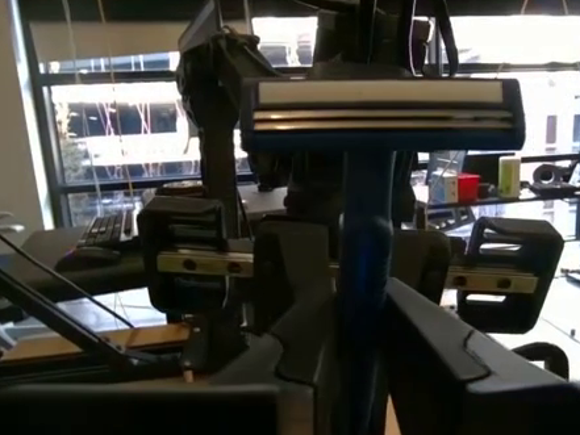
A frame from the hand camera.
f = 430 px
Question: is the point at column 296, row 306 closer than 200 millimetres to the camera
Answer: Yep

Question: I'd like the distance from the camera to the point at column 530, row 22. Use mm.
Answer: 3490

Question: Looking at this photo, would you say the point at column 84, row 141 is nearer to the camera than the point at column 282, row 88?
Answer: Nope

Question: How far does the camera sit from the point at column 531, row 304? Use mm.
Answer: 186

